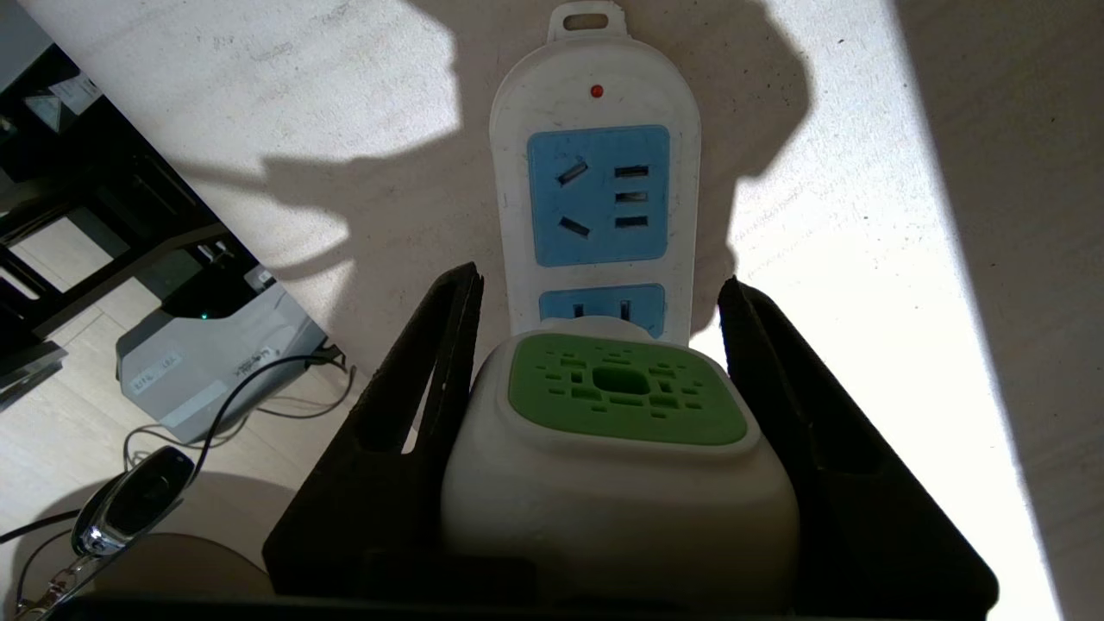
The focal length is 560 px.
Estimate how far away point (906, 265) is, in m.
0.196
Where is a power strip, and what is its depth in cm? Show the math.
Location: (596, 126)
Opposite edges: (494, 164), (697, 176)
Size in pixels = √((697 − 494)² + (176 − 164)²) = 203 px
Physical size ≈ 5.4 cm
Distance from the camera = focal length × physical size ÷ size in pixels = 560 × 5.4 ÷ 203 = 14.9 cm
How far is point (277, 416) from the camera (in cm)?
119.1
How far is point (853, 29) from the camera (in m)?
0.161
